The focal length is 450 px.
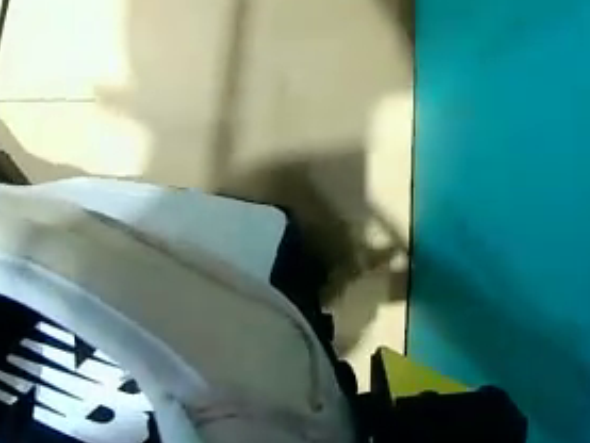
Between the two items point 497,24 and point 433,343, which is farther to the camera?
point 433,343

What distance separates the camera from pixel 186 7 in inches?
7.43

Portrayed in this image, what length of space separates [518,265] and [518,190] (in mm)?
20

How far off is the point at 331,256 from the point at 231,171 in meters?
0.058

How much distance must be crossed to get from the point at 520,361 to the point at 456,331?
0.044m

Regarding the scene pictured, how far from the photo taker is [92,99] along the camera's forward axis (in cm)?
19.0

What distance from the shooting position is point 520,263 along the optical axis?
10.5 cm

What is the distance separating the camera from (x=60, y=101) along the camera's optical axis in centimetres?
18.9

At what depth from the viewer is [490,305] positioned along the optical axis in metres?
0.121

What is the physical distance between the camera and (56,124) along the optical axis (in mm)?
190

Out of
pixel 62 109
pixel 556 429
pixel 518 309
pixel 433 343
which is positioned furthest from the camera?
pixel 62 109

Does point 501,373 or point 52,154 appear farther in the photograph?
point 52,154

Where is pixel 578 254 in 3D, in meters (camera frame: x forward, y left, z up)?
(0.081, -0.058, -0.008)

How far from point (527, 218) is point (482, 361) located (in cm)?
4.9

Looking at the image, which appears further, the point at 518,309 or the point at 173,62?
the point at 173,62

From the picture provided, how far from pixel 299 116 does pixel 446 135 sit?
0.220 ft

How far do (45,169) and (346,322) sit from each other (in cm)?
15.8

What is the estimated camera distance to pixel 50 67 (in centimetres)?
18.7

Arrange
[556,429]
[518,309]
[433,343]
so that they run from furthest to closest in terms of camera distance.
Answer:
[433,343] > [518,309] > [556,429]

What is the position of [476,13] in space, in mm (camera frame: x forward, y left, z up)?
(129, -58, 69)

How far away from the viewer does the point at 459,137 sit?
147 millimetres

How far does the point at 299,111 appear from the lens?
19.5 centimetres

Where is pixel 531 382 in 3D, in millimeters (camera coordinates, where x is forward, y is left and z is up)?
(96, -57, -41)
